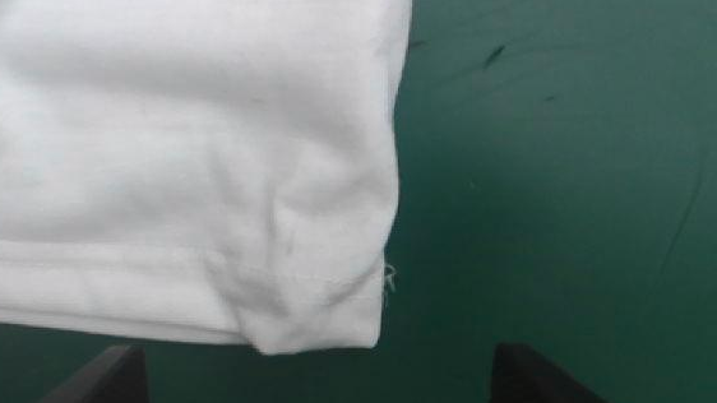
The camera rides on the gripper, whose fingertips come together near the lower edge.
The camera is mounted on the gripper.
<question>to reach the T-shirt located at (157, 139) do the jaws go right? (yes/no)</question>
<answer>no</answer>
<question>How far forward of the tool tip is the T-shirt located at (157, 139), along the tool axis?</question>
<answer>around 0.05 metres</answer>
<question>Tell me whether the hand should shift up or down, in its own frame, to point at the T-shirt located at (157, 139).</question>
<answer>up</answer>
